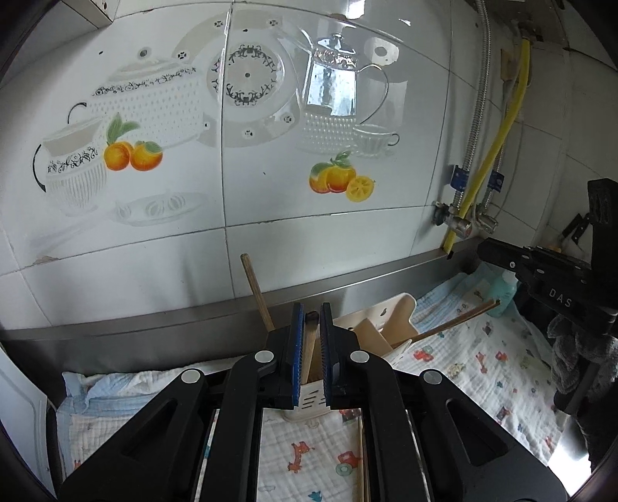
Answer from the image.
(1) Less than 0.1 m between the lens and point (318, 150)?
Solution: Nope.
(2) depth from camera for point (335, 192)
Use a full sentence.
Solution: The estimated depth of point (335, 192) from the camera is 29.5 cm.
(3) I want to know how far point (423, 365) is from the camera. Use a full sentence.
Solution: Point (423, 365) is at a depth of 35.3 cm.
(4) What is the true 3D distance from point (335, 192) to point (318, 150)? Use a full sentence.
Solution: Measured in 3D, the distance from point (335, 192) to point (318, 150) is 6.2 cm.
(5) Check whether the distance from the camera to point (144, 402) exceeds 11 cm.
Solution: Yep.
